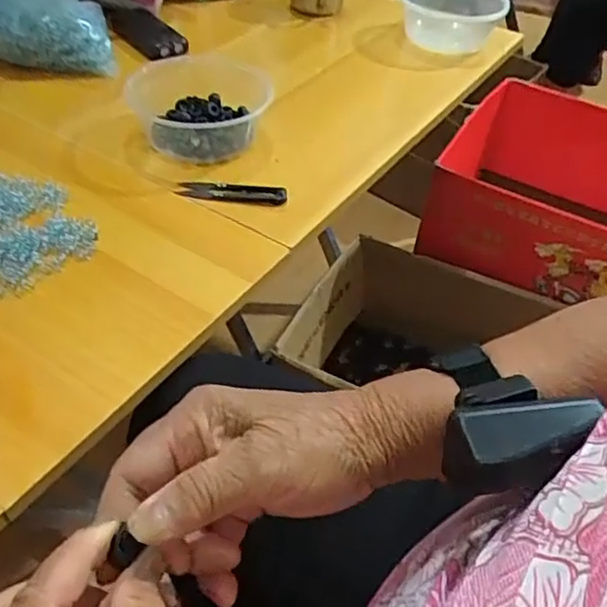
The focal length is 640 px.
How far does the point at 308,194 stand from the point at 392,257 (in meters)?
0.42

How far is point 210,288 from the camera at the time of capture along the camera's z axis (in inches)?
20.23

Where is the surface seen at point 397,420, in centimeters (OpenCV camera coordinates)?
(4.2, 5.2, 28.7)

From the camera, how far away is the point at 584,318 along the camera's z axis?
0.31m

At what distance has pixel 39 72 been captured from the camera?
0.72 meters

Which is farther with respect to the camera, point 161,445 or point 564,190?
point 564,190

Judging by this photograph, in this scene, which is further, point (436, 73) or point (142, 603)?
point (436, 73)

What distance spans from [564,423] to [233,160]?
452mm

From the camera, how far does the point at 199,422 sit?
0.28 meters

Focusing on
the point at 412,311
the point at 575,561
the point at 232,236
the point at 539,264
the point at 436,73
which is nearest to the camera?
the point at 575,561

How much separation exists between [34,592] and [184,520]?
0.188 ft

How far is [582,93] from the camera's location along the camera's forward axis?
183.0 centimetres

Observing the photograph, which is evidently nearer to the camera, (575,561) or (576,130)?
(575,561)

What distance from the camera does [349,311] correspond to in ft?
3.55

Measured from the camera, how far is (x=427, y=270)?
1.00 metres

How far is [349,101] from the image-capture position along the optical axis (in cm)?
86.5

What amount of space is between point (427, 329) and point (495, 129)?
0.37 metres

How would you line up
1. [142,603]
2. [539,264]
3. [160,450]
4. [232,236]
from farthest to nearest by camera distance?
[539,264] > [232,236] > [160,450] > [142,603]

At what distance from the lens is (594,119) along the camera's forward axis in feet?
3.49

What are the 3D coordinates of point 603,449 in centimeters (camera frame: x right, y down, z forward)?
(10.9, 5.3, 23.3)

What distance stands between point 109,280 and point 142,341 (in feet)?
0.23

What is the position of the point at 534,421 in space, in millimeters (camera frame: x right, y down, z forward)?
(94, 48, 262)

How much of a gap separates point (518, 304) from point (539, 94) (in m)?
0.39
